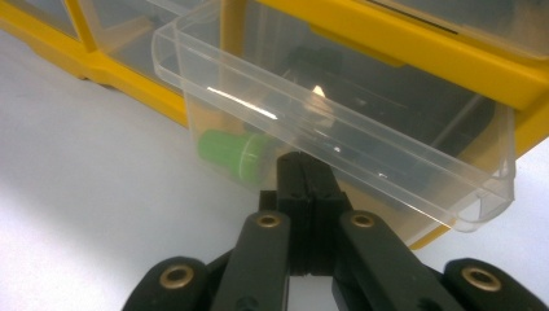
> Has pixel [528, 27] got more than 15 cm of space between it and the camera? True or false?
false
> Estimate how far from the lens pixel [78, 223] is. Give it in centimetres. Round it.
approximately 15 cm
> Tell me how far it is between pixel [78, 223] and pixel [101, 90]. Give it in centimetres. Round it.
approximately 11 cm
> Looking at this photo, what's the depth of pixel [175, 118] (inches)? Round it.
approximately 8 in
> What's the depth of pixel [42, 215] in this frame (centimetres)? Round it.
approximately 15 cm
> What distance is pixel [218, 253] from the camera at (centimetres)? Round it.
approximately 16 cm
